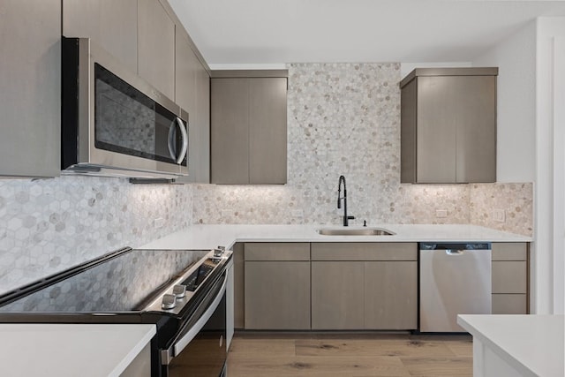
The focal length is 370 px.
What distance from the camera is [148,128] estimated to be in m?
1.54

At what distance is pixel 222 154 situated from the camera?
3.31 m

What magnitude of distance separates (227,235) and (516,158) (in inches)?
91.3

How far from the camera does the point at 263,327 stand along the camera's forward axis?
2.94 metres

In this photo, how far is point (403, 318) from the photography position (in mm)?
2910

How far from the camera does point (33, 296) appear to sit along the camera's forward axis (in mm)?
1256

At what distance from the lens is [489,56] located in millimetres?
3299

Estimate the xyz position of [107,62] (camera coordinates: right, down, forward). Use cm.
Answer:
(-55, -40, 118)

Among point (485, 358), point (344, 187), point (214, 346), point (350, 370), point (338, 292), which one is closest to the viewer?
point (485, 358)

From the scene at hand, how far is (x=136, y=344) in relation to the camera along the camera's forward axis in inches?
36.2

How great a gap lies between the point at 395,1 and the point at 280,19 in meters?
0.77

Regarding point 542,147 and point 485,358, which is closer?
point 485,358

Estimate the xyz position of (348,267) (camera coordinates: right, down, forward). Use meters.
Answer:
(0.51, 0.61, 2.91)

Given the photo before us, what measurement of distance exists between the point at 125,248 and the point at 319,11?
1.96m

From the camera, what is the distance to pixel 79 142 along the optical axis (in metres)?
1.07

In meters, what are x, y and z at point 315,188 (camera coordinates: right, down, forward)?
(0.32, 0.00, 3.59)

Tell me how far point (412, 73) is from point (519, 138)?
39.3 inches

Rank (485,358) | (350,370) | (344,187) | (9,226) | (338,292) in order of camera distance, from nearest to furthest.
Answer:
(485,358), (9,226), (350,370), (338,292), (344,187)

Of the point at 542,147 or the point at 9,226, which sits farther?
the point at 542,147

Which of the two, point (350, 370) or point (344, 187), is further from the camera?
point (344, 187)

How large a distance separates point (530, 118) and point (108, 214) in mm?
2913

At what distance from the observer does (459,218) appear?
11.8 feet

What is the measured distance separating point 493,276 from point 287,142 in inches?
80.7
